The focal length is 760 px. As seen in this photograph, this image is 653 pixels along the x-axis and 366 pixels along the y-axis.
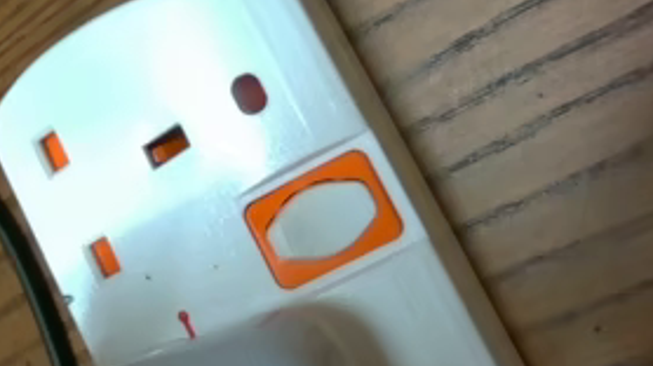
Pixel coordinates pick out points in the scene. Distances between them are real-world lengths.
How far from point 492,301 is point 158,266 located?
0.059m

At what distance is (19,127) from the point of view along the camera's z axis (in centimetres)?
13.9

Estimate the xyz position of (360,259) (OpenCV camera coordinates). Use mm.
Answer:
(5, 12, 124)

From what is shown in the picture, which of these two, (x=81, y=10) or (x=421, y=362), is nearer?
(x=421, y=362)

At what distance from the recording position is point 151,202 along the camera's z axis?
13.1cm

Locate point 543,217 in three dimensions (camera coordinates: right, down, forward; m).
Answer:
(0.035, 0.006, 0.138)

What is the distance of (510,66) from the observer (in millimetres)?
138

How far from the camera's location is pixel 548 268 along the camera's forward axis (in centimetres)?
13.8

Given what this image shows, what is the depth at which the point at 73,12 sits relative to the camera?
0.162m

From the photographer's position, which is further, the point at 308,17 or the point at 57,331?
the point at 57,331

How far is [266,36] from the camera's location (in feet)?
0.415

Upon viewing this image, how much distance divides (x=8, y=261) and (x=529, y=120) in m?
0.119

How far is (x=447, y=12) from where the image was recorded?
14.0cm

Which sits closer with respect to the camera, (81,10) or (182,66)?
(182,66)

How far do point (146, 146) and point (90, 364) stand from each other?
0.067 metres

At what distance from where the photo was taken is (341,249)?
12.4 cm

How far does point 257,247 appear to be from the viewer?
0.413 feet

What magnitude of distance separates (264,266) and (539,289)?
1.88 inches

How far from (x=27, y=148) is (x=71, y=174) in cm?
1.1

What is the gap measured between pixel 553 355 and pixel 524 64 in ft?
0.162

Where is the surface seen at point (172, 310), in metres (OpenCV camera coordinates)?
(-0.027, 0.023, 0.131)
